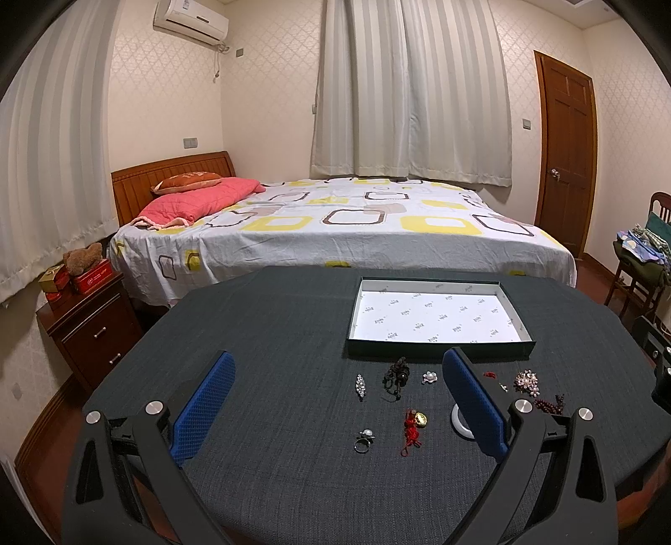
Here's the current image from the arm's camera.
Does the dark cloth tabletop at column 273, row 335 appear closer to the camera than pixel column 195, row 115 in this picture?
yes
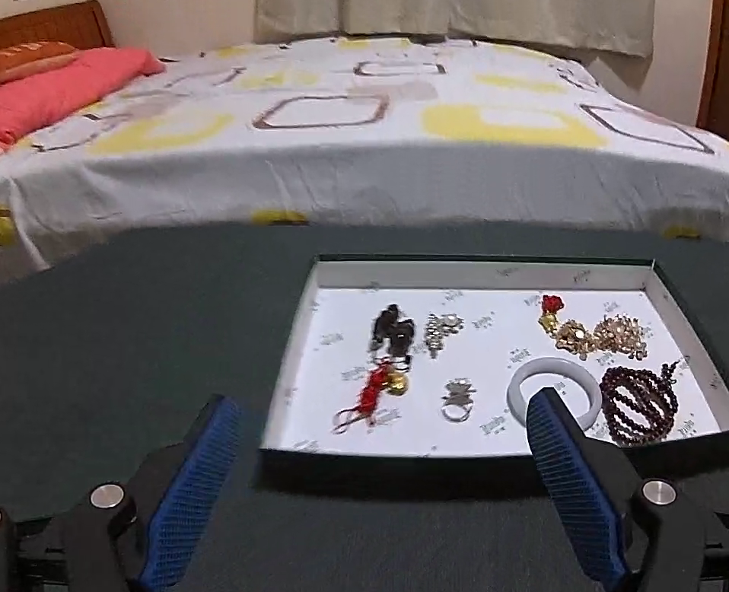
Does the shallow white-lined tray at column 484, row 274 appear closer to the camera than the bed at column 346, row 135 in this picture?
yes
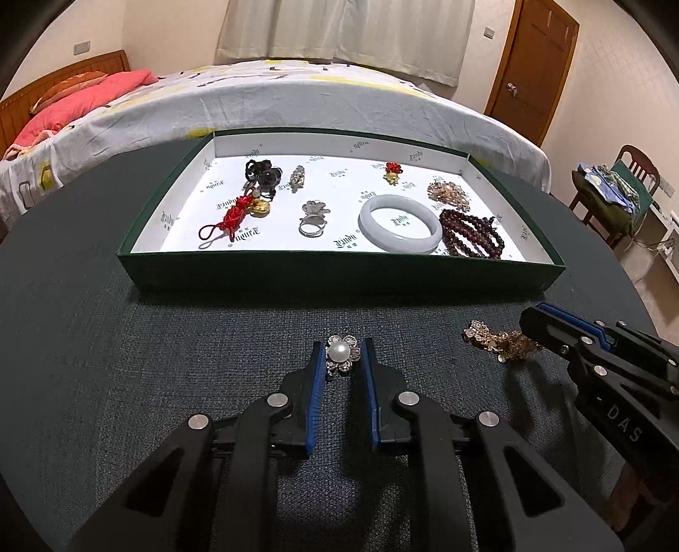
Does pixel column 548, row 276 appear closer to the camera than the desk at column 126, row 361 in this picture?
no
